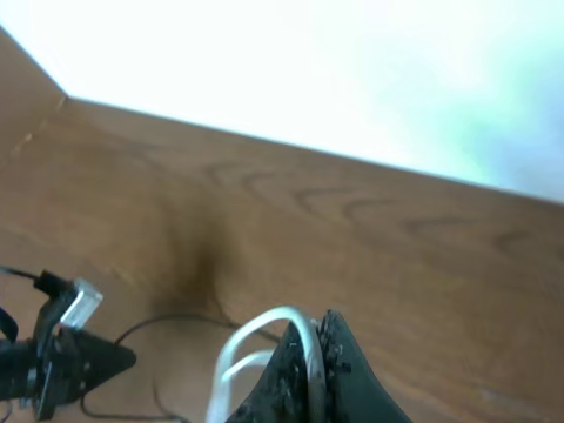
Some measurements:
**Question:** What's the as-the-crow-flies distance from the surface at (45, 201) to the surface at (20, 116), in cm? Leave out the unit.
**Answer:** 25

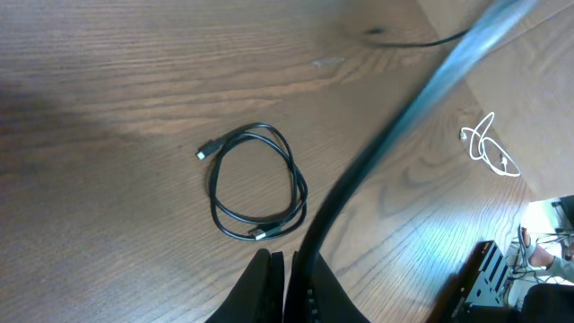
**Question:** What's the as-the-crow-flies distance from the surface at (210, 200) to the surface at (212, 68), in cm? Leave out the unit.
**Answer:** 17

